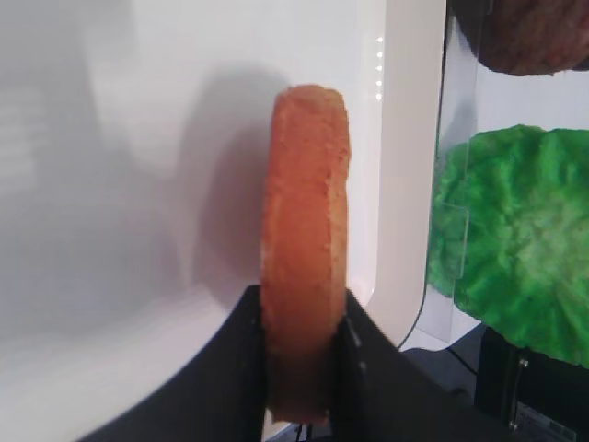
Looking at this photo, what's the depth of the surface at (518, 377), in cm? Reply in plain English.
Looking through the camera, the surface at (518, 377) is about 39.8 cm away.
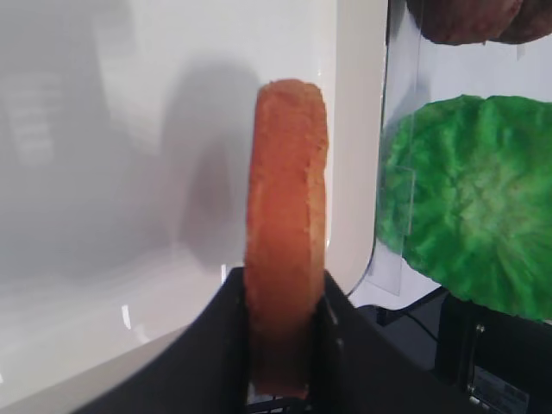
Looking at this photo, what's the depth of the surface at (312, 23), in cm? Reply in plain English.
Looking through the camera, the surface at (312, 23) is about 20.0 cm away.
